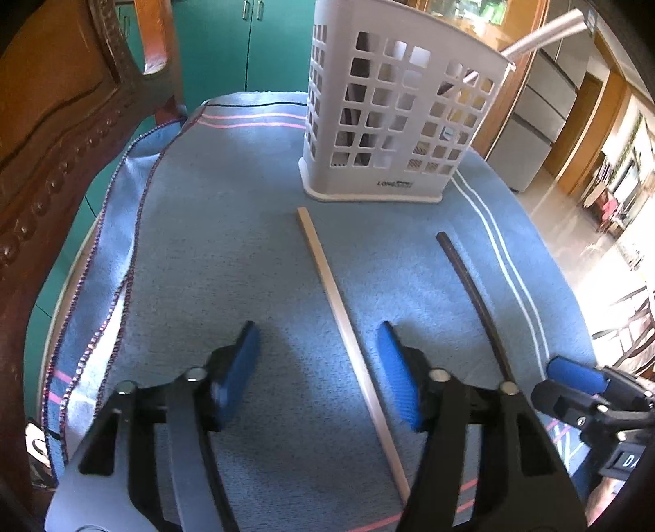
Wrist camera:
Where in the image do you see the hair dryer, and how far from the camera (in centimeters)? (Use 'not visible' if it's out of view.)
not visible
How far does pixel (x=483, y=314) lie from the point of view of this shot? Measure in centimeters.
14.3 cm
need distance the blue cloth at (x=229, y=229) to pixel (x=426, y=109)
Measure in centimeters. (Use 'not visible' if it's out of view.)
15.7 cm
